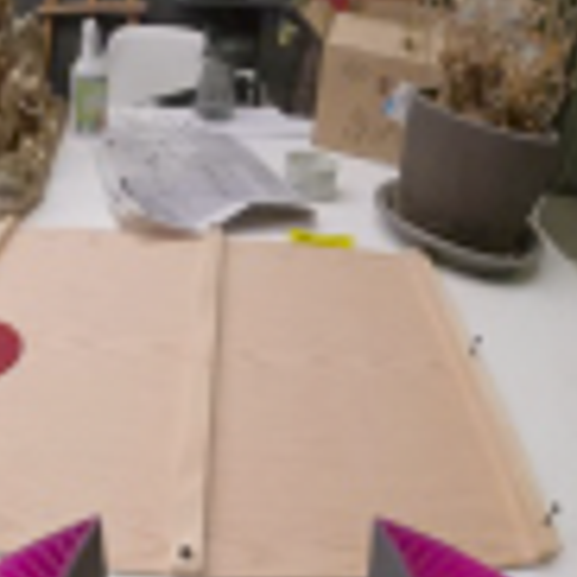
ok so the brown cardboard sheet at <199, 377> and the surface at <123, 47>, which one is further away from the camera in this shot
The surface at <123, 47>
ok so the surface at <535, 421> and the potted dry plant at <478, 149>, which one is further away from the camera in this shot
The potted dry plant at <478, 149>
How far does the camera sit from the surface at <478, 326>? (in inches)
25.0 inches
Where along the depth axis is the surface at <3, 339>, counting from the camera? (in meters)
0.488 meters
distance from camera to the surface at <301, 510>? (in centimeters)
38.7 centimeters
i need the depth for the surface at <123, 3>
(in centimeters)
225.4 centimeters
